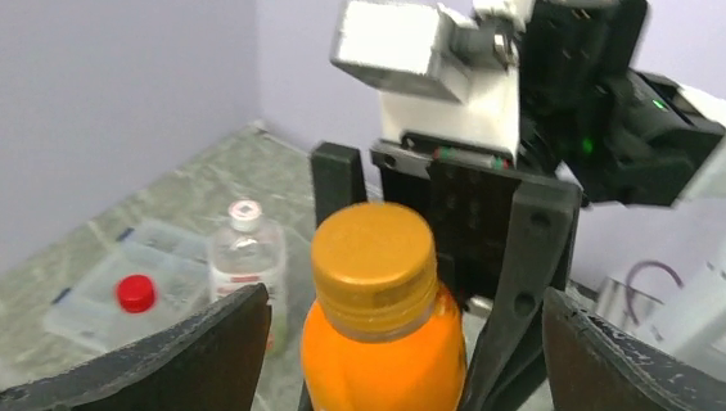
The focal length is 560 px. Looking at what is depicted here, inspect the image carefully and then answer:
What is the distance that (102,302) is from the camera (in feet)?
2.34

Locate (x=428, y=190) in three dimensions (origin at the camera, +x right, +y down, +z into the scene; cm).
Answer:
(3.0, -0.6, 24.6)

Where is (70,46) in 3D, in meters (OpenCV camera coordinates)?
(-0.355, -0.193, 0.730)

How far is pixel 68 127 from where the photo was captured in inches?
30.60

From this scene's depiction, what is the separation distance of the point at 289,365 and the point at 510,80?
57.6 centimetres

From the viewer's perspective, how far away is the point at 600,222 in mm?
826

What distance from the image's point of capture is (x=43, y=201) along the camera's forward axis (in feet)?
2.58

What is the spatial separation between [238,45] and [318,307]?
0.86 m

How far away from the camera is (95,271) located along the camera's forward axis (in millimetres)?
747

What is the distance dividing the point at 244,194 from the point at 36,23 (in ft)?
1.20

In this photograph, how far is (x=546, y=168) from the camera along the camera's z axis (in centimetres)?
27.0

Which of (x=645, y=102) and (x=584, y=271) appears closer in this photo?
(x=645, y=102)

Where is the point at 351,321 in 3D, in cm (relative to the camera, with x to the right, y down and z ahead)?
(-0.3, 3.7, 17.4)

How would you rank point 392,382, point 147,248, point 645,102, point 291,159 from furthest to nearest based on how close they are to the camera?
1. point 291,159
2. point 147,248
3. point 645,102
4. point 392,382

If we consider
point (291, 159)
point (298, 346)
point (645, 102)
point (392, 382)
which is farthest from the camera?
point (291, 159)

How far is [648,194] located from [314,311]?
209 millimetres

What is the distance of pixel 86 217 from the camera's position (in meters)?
0.86

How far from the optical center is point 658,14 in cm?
63.9

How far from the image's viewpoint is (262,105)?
1096 mm

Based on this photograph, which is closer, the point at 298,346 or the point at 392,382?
the point at 392,382

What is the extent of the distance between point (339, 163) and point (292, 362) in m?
0.53

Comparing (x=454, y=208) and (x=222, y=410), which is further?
(x=454, y=208)

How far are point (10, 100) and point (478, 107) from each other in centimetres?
66.6
